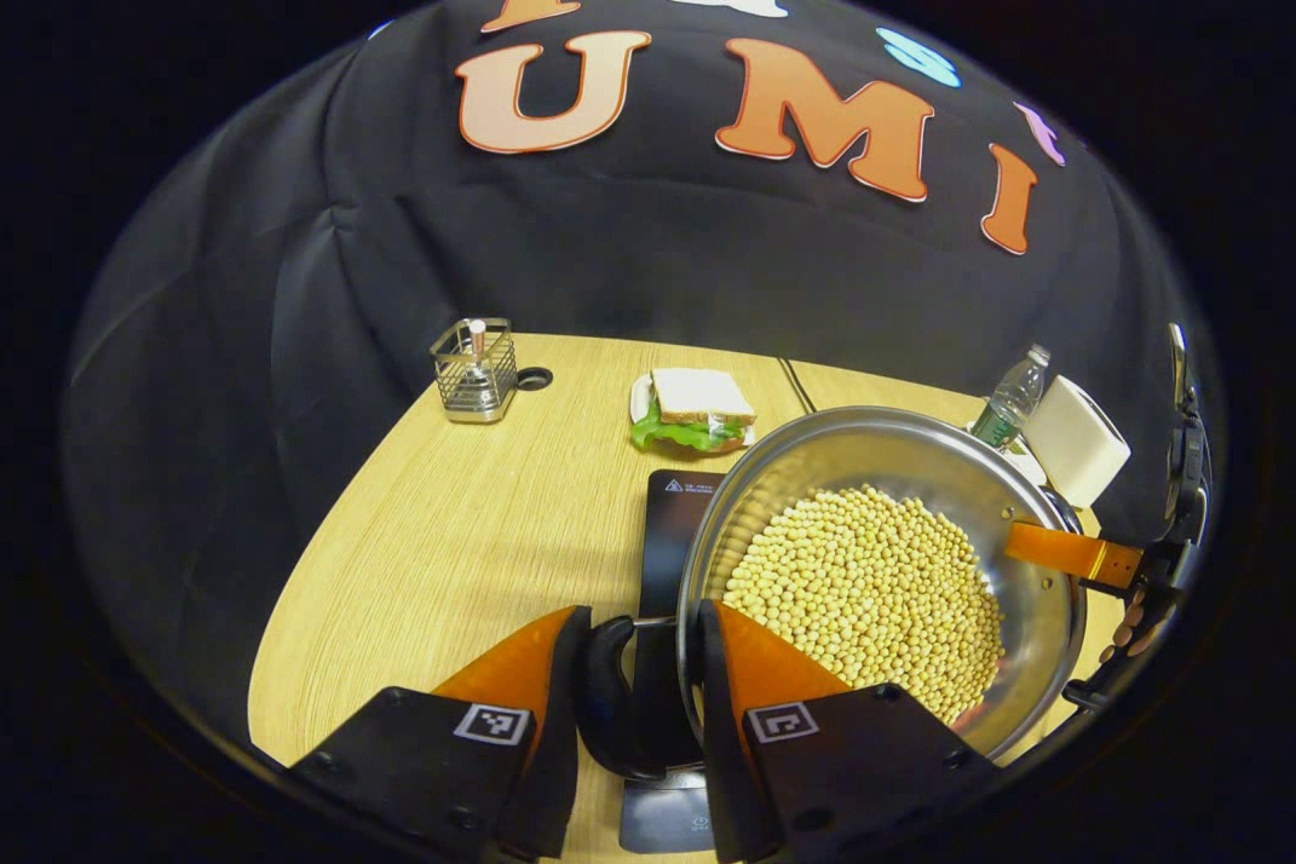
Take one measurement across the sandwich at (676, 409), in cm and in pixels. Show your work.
Real size: about 15.5 cm
Opposite edges: (629, 407), (754, 413)
Apparent size = sqrt((754 - 629)^2 + (413 - 407)^2) = 125 px
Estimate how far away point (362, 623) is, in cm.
23.9
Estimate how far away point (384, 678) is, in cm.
20.4
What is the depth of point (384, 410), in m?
0.629
